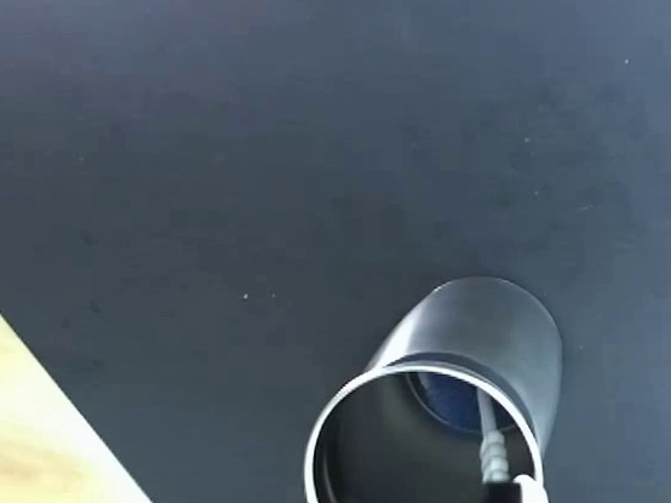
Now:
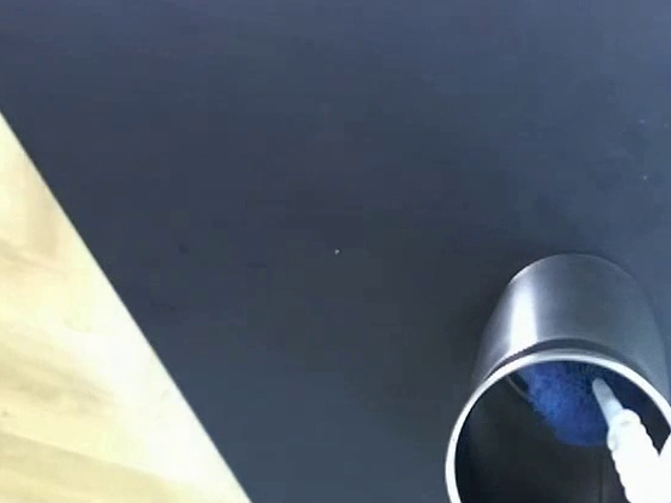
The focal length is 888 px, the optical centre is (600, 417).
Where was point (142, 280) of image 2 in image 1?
[59, 343]
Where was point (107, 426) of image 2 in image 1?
[89, 499]
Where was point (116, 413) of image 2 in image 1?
[97, 486]
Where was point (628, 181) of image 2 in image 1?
[520, 198]
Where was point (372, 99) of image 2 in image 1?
[262, 145]
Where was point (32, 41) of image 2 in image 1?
out of view
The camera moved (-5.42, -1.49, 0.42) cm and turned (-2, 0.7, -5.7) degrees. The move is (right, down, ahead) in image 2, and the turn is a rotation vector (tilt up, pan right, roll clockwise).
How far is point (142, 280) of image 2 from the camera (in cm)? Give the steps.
In image 1: (59, 343)
Lens distortion: small
Corrected for the turn = (59, 343) rotated by (2, -0.7, 5.7) degrees = (53, 256)
Parallax in x = 53 − 142 = -89 px
Pixels from centre = 53 − 600 = -547 px
Depth = (focal length × move right − pixels from centre × move ahead) ÷ parallax = (888 × (-5.42) − (-547) × 0.42) ÷ (-89) = (-4812.96 − (-229.74)) ÷ (-89) = -4583.22 ÷ (-89) = 51.5 cm
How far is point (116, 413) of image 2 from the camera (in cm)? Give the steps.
In image 1: (97, 486)
Lens distortion: small
Corrected for the turn = (97, 486) rotated by (2, -0.7, 5.7) degrees = (80, 404)
Parallax in x = 80 − 116 = -36 px
Pixels from centre = 80 − 600 = -520 px
Depth = (focal length × move right − pixels from centre × move ahead) ÷ parallax = (888 × (-5.42) − (-520) × 0.42) ÷ (-36) = (-4812.96 − (-218.4)) ÷ (-36) = -4594.56 ÷ (-36) = 127.6 cm
